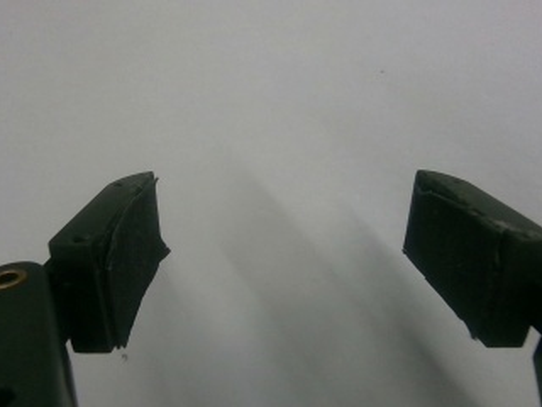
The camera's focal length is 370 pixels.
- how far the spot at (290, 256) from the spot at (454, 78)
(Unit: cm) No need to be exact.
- 10 cm
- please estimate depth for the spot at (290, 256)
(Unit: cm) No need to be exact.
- 12 cm
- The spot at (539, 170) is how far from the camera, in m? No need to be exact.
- 0.13 m
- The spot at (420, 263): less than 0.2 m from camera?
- Yes
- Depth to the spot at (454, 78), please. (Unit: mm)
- 151 mm
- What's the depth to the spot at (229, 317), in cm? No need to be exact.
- 12 cm
